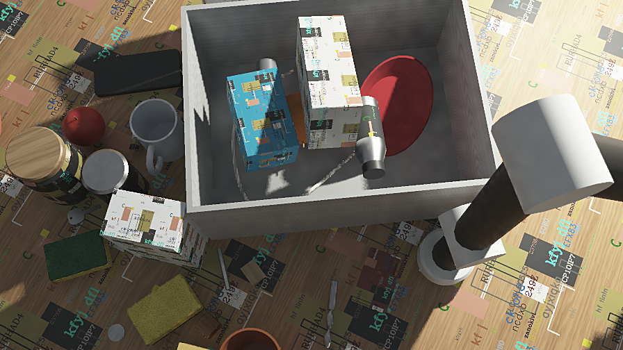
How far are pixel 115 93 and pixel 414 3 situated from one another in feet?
1.638

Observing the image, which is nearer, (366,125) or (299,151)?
(366,125)

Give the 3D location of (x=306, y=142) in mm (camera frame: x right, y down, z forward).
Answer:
(-8, -50, 895)

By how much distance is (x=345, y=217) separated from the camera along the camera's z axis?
0.824m

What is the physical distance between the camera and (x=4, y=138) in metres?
0.940

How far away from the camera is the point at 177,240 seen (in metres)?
0.722

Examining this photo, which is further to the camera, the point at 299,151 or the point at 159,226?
the point at 299,151

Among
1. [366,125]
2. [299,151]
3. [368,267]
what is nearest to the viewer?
[366,125]

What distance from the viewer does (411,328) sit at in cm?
84.0

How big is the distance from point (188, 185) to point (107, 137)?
0.280m

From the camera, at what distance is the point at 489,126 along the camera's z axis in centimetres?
75.2

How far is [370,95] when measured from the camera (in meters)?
0.865

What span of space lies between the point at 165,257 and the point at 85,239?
5.42 inches

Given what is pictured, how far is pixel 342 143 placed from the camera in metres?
0.771

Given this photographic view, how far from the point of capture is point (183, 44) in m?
0.795

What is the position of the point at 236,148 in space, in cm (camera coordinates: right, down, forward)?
(-12.0, -4.3, 92.6)

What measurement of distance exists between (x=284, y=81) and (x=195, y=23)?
0.596ft

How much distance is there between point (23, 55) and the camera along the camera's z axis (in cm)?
98.7

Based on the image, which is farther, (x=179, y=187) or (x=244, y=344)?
(x=179, y=187)

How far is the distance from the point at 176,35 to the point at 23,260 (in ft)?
1.433

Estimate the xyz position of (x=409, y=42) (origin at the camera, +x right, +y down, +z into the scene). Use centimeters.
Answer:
(16.0, -21.9, 95.3)

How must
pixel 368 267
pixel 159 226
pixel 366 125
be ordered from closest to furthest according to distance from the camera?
pixel 159 226 < pixel 366 125 < pixel 368 267

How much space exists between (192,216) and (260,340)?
21.4 centimetres
